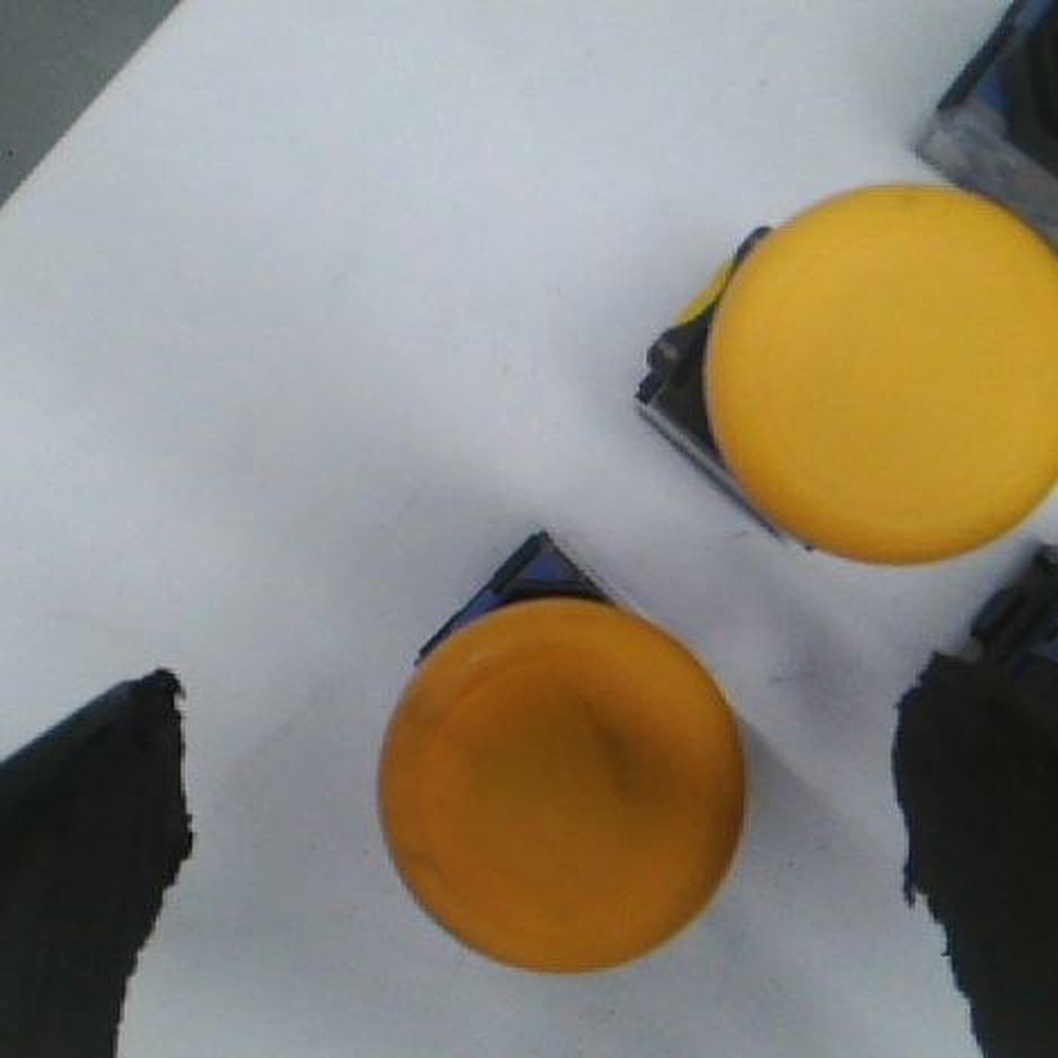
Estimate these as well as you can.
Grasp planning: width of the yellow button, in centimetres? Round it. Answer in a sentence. The width across the yellow button works out to 4 cm.
